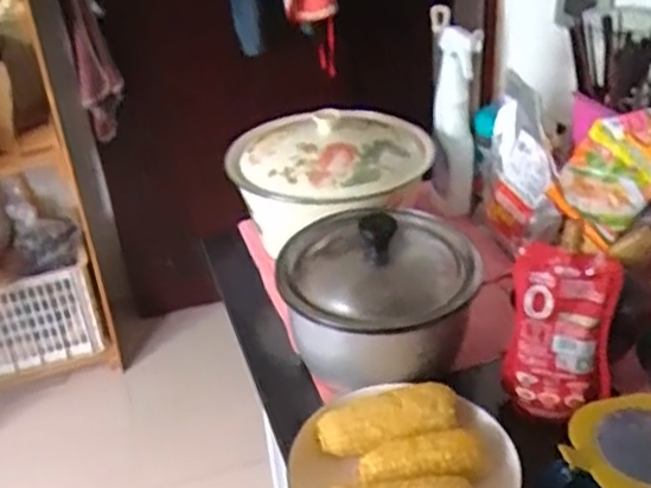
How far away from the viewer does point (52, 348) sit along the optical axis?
1.799 meters

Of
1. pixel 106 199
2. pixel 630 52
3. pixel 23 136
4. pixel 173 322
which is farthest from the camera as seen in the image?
pixel 173 322

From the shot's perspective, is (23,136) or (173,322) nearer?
(23,136)

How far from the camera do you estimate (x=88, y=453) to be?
5.503 feet

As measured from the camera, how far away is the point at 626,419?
626 mm

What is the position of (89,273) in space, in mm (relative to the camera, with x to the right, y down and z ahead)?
(-573, 71, 1768)

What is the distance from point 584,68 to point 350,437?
0.515m

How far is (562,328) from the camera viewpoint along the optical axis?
669mm

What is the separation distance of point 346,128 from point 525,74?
494 millimetres

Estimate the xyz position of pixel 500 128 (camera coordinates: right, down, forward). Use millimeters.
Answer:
(228, -150, 949)

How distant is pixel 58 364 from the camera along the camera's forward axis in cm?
179.9

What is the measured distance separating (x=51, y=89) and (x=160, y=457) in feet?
2.789

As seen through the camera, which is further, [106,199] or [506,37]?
[106,199]

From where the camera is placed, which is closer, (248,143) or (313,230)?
(313,230)

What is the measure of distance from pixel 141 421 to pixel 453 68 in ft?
3.896

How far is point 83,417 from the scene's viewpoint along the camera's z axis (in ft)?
5.705

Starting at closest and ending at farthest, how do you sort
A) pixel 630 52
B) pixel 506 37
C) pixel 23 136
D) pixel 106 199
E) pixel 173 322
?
pixel 630 52 < pixel 506 37 < pixel 23 136 < pixel 106 199 < pixel 173 322

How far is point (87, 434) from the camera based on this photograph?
1.705 m

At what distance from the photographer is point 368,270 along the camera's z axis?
2.416 feet

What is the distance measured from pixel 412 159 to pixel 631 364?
0.340m

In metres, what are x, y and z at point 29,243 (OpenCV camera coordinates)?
(-0.708, -0.001, 1.736)

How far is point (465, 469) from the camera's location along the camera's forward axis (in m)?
0.616

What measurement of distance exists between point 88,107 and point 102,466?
0.807m
